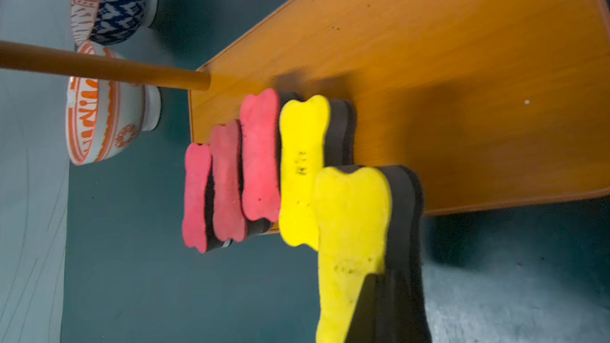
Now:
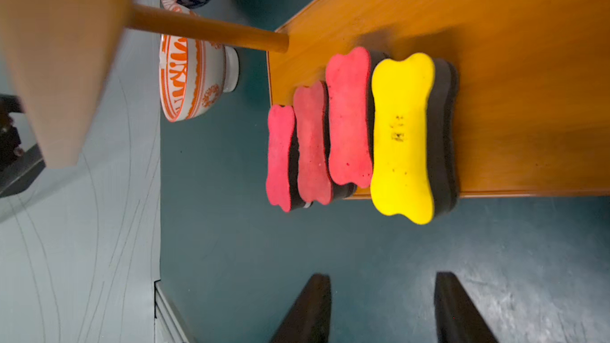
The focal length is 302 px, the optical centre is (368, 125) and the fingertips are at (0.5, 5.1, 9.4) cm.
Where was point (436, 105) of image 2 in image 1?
[334, 141]
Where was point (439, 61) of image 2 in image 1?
[336, 102]
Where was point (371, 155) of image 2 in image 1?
[279, 189]
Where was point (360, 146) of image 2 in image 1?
[270, 182]
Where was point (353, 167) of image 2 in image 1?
[264, 202]
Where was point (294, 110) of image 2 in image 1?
[210, 149]
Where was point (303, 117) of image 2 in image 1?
[218, 155]
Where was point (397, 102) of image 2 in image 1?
[300, 139]
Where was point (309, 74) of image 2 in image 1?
[230, 112]
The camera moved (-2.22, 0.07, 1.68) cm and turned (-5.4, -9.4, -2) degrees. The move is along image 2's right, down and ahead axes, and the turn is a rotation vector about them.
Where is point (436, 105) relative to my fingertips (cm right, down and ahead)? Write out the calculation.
In image 1: (334, 141)
Lens distortion: small
With the camera's turn undone = (334, 141) rotated by (5.4, 9.4, 2) degrees = (384, 112)
Shift in x = 384 − 436 = -52 px
Pixels from centre = 384 − 368 = 16 px
Depth = (focal length × move right − pixels from centre × move ahead) ÷ shift = (302 × (-2.22) − 16 × 1.68) ÷ (-52) = (-670.44 − 26.88) ÷ (-52) = -697.32 ÷ (-52) = 13.4 cm
Right of the camera = (x − centre x) × depth ÷ focal length = (436 − 368) × 13.4 ÷ 302 = 3.0 cm
Down from the camera = (y − centre y) × depth ÷ focal length = (105 − 125) × 13.4 ÷ 302 = -0.9 cm
Offset = (right, down, depth) − fingertips = (3.0, -0.9, 13.4) − (0.5, 5.1, 9.4) = (2.5, -6.0, 4.0) cm
Between the fingers? no
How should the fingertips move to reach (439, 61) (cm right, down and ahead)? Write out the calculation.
In image 1: (336, 102)
Lens distortion: small
With the camera's turn undone = (336, 102) rotated by (5.4, 9.4, 2) degrees = (387, 73)
Shift in x = 387 − 439 = -52 px
Pixels from centre = 387 − 368 = 19 px
Depth = (focal length × move right − pixels from centre × move ahead) ÷ shift = (302 × (-2.22) − 19 × 1.68) ÷ (-52) = (-670.44 − 31.92) ÷ (-52) = -702.36 ÷ (-52) = 13.5 cm
Right of the camera ≈ 3.2 cm
Down from the camera ≈ -2.7 cm
Offset = (right, down, depth) − fingertips = (3.2, -2.7, 13.5) − (0.5, 5.1, 9.4) = (2.7, -7.8, 4.1) cm
Between the fingers? no
